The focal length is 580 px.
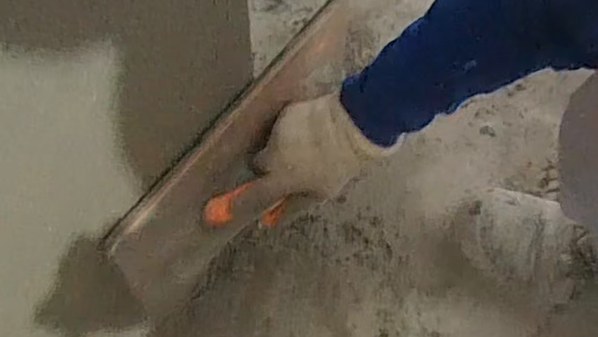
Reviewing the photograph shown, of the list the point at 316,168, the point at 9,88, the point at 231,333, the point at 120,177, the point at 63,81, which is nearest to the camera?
the point at 9,88

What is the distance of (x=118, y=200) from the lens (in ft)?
1.43

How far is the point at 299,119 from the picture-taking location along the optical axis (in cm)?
52.7

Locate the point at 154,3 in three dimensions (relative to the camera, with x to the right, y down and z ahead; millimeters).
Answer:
(-89, -102, 363)

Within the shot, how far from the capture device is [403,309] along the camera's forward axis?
61.8 cm

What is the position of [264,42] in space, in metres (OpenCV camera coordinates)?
(-0.050, -0.182, 0.840)

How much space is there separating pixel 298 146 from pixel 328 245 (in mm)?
185

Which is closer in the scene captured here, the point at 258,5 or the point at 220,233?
the point at 220,233

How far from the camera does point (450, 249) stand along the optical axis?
65.1 cm

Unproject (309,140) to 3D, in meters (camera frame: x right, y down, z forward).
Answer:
(0.009, -0.024, 0.512)

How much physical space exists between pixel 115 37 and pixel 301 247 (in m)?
0.37

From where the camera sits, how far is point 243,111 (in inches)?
20.17

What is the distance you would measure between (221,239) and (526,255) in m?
0.32

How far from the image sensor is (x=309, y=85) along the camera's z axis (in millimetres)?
580

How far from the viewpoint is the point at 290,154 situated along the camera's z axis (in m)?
0.52

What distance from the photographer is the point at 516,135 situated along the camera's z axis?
75.1 cm

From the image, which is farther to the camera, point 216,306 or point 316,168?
point 216,306

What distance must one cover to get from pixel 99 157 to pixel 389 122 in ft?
0.80

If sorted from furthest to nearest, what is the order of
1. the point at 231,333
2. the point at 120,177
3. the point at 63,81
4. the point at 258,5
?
1. the point at 258,5
2. the point at 231,333
3. the point at 120,177
4. the point at 63,81

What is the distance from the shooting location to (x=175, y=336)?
59.9 cm

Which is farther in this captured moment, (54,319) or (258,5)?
(258,5)

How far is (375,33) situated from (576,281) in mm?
457

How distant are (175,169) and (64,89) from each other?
15.7cm
